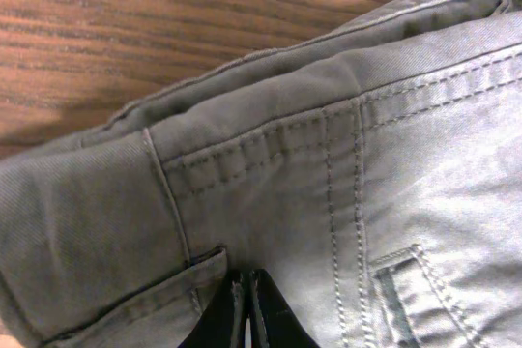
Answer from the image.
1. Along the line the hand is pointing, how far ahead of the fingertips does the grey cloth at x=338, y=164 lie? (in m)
0.026
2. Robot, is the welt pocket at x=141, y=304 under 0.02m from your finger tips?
no
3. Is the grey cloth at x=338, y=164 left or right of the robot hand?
right
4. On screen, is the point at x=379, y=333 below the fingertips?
yes
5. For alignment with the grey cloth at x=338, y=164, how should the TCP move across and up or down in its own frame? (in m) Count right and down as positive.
(0.031, -0.029)
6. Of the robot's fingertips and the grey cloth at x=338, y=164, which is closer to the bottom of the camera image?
the robot's fingertips
